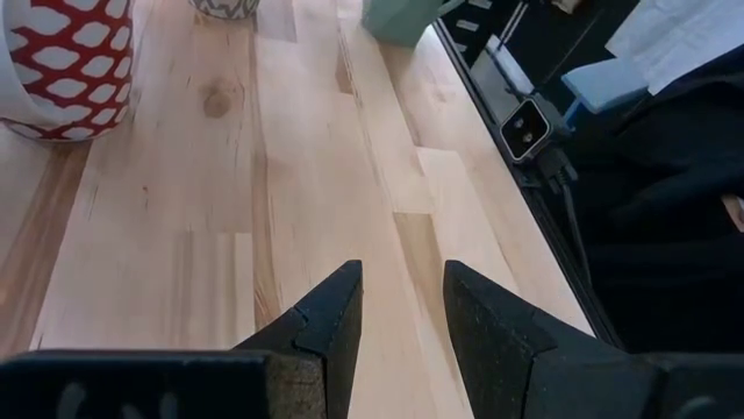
<question>Is the red-and-white patterned mug to the gripper's left or to its right?</question>
<answer>Left</answer>
<question>In 3D, how far are the fingertips from the white handle at [19, 108]?</question>
<answer>17.2 centimetres</answer>
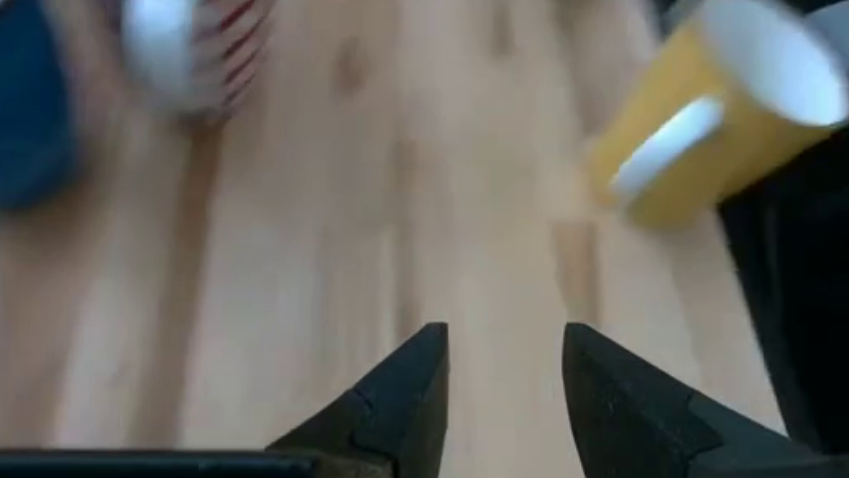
<question>Is the white handle at [693, 122] to the gripper's left or to its right?</question>
<answer>Right</answer>
<question>In 3D, how far are the fingertips from the round blue ceramic mug at [7, 160]?</question>
<answer>20.8 centimetres</answer>
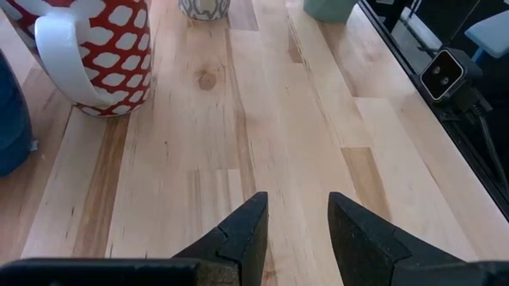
<question>Is the red-and-white patterned mug to the gripper's left or to its right?</question>
<answer>Left</answer>
<question>In 3D, how far are the fingertips from the white handle?</question>
<answer>15.5 centimetres</answer>
